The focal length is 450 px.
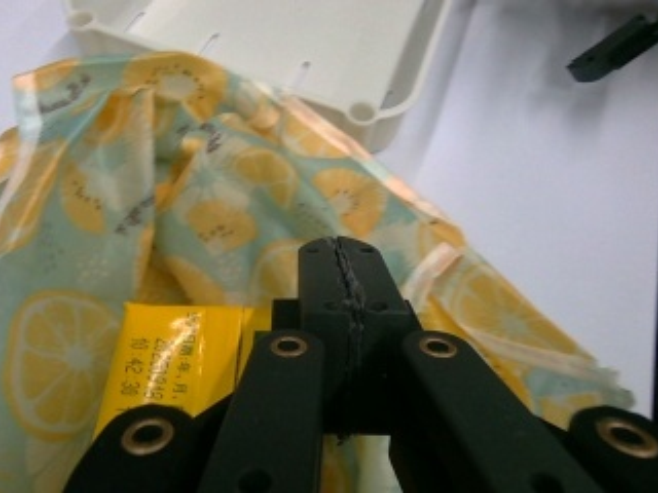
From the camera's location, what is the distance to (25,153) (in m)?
0.147

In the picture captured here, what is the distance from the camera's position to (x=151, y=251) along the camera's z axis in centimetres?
18.5

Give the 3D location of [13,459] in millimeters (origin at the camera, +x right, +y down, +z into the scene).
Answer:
(-86, 58, 114)

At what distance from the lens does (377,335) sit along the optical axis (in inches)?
3.25

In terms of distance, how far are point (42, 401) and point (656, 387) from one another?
1.051 feet

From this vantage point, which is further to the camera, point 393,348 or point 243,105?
point 243,105

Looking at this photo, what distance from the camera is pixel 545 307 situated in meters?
0.225

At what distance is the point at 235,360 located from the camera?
0.112m

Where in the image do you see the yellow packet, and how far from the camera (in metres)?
[169,360], 0.122 metres

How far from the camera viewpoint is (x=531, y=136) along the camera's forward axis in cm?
27.5

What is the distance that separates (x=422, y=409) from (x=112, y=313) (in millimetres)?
130

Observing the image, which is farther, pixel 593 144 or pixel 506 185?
pixel 593 144

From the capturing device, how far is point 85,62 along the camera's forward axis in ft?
0.571

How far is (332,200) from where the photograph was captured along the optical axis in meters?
0.179

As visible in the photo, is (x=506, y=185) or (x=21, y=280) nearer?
(x=21, y=280)

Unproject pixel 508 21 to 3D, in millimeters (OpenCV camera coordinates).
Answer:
(127, -159, 323)

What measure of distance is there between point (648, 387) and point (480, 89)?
0.188 meters

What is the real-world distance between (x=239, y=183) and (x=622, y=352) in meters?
0.194
